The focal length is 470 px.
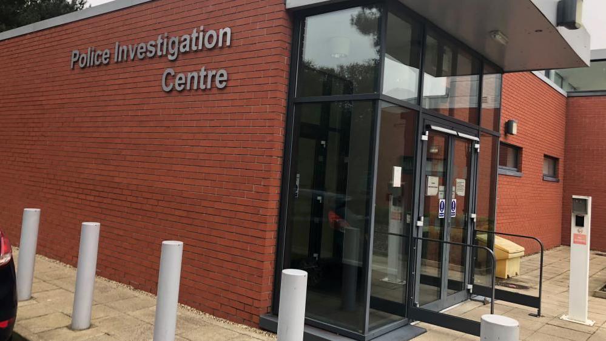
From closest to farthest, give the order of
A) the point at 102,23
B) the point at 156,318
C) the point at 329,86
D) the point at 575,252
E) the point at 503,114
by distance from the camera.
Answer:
the point at 156,318 → the point at 329,86 → the point at 575,252 → the point at 102,23 → the point at 503,114

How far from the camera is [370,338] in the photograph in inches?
176

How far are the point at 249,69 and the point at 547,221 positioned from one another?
10.7 meters

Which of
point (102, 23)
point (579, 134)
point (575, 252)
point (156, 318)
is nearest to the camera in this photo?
point (156, 318)

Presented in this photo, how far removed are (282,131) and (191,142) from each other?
1.35 m

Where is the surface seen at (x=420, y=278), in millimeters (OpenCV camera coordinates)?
(1358, 1256, 5453)

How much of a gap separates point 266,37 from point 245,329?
308 cm

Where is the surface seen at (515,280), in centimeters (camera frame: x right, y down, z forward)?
(375, 194, 830)

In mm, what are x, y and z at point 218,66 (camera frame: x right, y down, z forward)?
(-993, -1217, 5500)

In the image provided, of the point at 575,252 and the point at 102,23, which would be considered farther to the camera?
the point at 102,23

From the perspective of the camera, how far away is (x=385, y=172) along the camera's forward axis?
479 cm

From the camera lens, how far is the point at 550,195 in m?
12.9

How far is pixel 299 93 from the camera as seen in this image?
16.5ft

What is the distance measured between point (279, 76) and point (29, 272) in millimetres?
3620

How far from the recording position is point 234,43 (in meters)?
5.34

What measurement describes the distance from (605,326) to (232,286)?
451 centimetres

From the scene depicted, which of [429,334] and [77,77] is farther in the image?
[77,77]

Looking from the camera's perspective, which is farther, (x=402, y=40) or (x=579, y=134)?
(x=579, y=134)

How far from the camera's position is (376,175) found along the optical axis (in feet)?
14.9

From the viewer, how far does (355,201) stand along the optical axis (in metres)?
4.64

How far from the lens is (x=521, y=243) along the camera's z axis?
36.7 feet

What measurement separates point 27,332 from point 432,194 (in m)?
4.51

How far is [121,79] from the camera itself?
6754 mm
